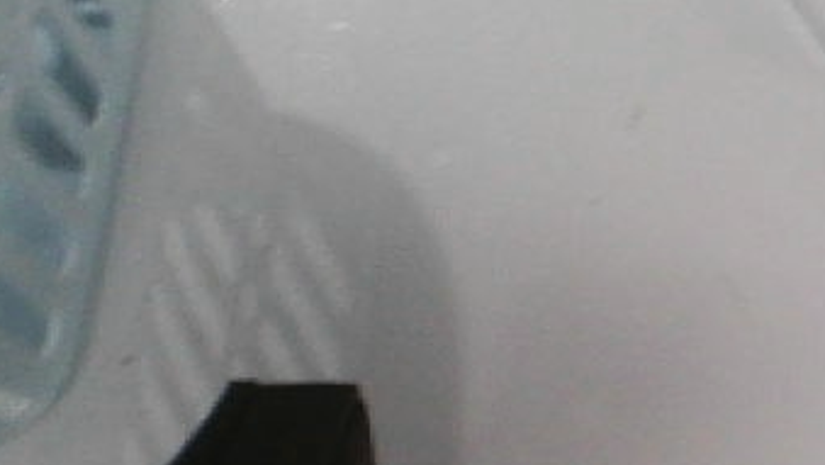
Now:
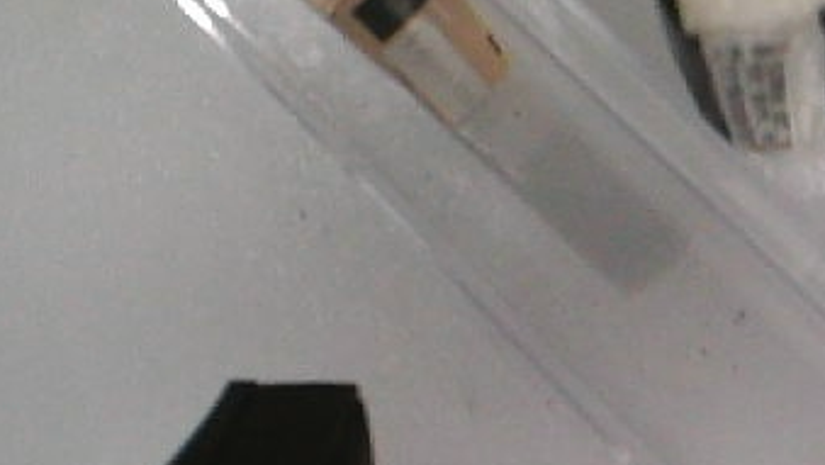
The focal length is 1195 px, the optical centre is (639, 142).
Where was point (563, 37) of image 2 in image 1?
out of view
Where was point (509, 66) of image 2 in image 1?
out of view
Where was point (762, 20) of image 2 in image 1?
out of view
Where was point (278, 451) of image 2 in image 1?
on the gripper
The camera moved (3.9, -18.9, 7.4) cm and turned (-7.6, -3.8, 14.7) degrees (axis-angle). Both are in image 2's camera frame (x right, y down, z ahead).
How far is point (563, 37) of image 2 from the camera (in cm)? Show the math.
Match in image 1: out of view, so can't triangulate
Depth ≈ 31.1 cm
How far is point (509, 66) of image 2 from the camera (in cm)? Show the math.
Match in image 1: out of view, so can't triangulate
Depth ≈ 31.0 cm
